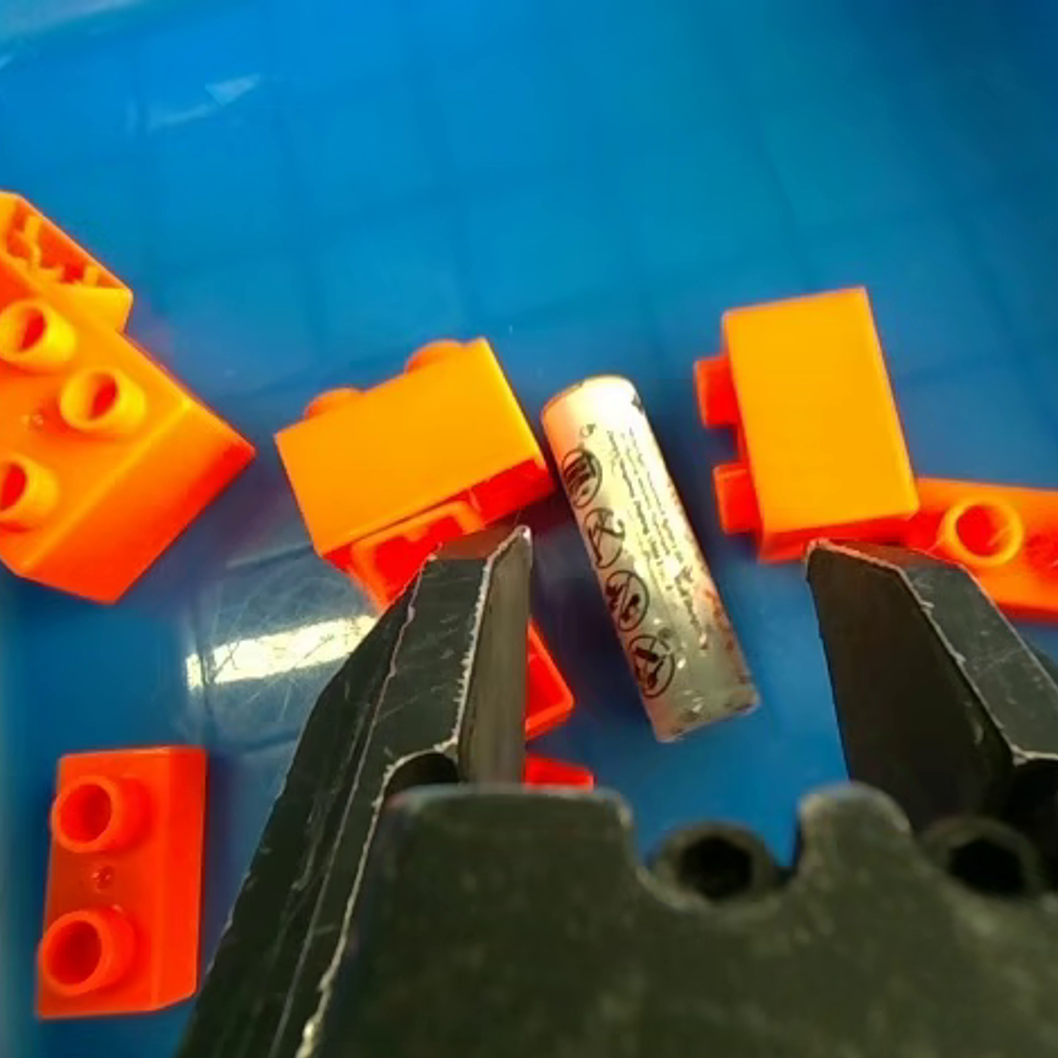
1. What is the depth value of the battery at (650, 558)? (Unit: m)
The camera is 0.107 m from the battery at (650, 558).
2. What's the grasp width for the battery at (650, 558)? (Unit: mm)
The battery at (650, 558): about 13 mm.
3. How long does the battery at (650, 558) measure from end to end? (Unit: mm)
My estimate is 45 mm.
